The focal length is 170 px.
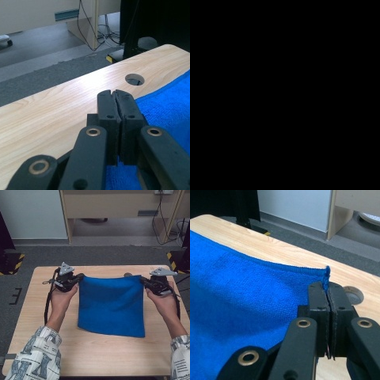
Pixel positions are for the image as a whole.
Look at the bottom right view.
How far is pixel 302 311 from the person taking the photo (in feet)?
0.29

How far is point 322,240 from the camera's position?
155.6 centimetres

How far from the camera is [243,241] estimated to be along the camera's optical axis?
18.84 inches

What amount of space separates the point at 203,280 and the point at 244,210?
157.0 cm

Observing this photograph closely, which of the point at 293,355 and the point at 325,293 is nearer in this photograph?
the point at 293,355

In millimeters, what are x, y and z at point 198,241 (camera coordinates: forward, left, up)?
(185, 86, 44)

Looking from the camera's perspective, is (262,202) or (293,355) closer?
(293,355)

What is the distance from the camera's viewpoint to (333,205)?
134.7 cm

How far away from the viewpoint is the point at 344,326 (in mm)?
73

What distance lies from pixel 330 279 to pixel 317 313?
11.69 inches

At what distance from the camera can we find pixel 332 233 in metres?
1.56

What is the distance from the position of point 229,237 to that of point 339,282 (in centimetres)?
33.0

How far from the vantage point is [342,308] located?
0.247ft

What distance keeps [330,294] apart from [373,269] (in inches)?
51.89

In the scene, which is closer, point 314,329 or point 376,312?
point 314,329

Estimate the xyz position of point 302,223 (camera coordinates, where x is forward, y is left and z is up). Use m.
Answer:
(1.641, -0.167, 0.589)

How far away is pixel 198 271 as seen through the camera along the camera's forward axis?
179mm

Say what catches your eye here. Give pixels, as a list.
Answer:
- cloth [219,309]
